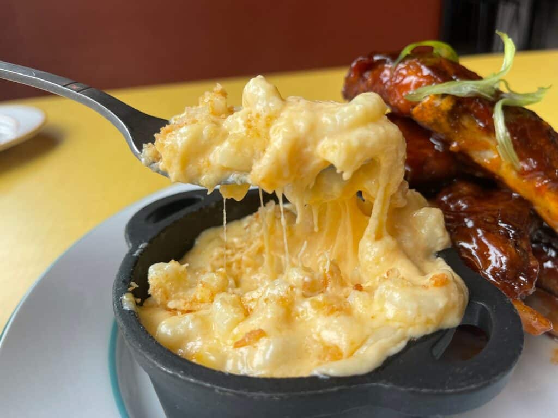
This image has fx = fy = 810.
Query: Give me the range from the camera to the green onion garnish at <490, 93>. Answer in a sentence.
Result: The estimated depth of the green onion garnish at <490, 93> from the camera is 28 centimeters.
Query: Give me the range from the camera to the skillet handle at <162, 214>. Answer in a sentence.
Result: The estimated depth of the skillet handle at <162, 214> from the camera is 30 centimeters.
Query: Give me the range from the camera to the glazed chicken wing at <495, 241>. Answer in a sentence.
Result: The estimated depth of the glazed chicken wing at <495, 241> from the camera is 26 centimeters.
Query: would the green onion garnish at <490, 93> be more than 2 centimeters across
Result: Yes
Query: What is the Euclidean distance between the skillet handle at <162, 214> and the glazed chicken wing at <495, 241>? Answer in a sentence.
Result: The actual distance between the skillet handle at <162, 214> and the glazed chicken wing at <495, 241> is close to 12 centimeters.
